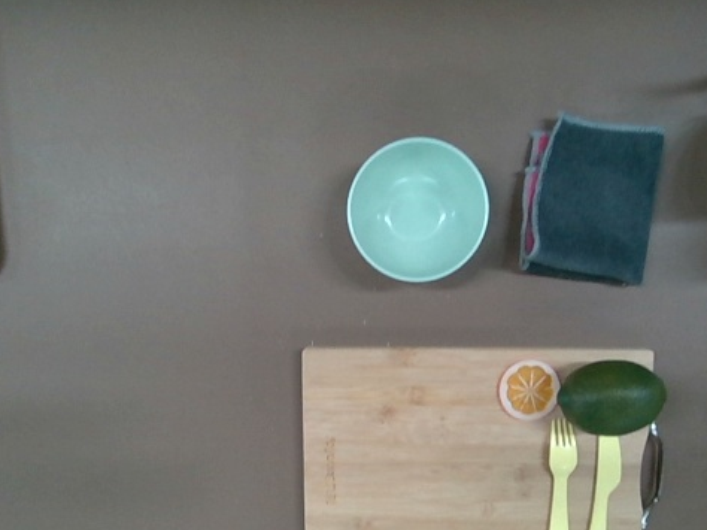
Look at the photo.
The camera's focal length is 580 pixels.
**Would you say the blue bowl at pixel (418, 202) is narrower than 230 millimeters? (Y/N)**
Y.

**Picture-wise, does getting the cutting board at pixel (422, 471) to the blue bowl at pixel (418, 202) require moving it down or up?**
up

